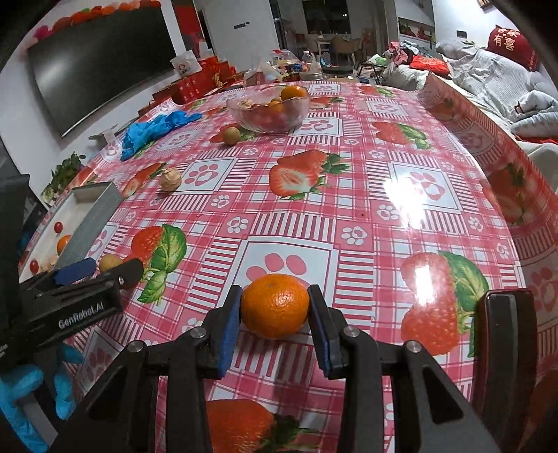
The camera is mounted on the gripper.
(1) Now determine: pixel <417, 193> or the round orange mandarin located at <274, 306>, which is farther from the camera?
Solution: pixel <417, 193>
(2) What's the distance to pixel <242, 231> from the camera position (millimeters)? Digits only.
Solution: 177
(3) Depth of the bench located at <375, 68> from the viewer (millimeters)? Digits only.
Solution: 1459
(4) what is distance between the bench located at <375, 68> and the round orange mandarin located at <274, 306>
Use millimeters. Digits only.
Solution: 2437
